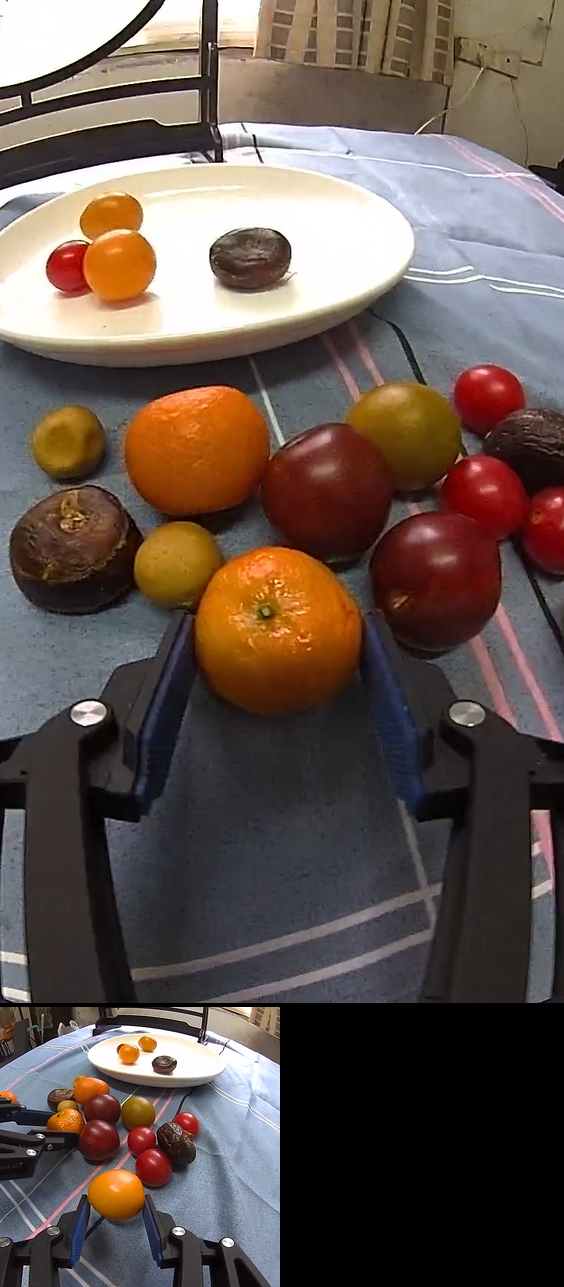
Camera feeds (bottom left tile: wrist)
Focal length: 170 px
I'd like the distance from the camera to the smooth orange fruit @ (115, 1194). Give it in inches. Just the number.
4.0
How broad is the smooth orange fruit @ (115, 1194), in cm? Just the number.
3.8
